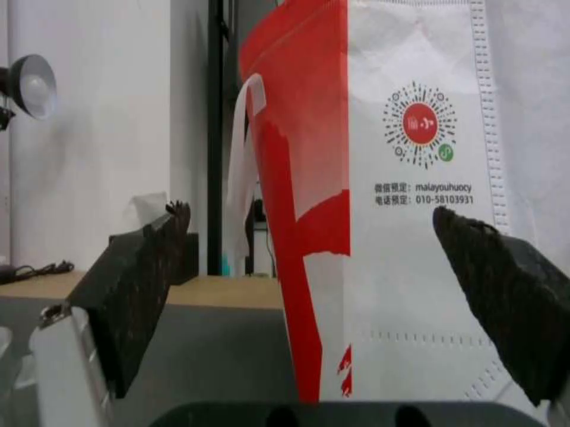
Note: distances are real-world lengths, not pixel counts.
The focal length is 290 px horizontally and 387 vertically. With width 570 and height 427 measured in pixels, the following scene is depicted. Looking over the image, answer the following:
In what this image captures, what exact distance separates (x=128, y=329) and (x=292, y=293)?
0.497 ft

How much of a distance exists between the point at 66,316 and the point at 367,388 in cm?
16.0

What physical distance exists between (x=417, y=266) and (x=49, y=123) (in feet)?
3.783

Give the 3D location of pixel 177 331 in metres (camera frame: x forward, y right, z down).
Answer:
(0.470, -0.178, 0.145)

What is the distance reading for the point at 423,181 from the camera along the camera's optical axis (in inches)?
6.97

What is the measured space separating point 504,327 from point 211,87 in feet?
3.319

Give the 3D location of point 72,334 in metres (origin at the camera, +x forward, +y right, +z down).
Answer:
(0.063, -0.047, 0.020)

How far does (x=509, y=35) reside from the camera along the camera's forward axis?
185 mm

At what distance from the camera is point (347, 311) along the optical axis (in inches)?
7.07

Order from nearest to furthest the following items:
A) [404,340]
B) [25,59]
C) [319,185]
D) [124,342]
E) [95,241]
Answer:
1. [124,342]
2. [404,340]
3. [319,185]
4. [25,59]
5. [95,241]

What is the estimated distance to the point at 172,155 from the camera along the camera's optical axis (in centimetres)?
89.1

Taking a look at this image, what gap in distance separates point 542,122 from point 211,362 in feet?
1.254

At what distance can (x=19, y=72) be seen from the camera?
71.1 cm

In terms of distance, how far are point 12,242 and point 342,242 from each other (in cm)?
119.6

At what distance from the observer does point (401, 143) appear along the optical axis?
18.2cm

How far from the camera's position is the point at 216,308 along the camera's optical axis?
0.575 m

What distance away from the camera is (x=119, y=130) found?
895 mm

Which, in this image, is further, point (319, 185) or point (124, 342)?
point (319, 185)

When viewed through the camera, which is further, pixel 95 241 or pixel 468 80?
pixel 95 241

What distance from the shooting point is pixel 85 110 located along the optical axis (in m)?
0.908

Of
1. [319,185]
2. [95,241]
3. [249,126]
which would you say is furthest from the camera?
[95,241]

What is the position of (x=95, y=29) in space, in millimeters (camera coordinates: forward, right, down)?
(893, -600, -432)

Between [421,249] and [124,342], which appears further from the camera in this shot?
[421,249]
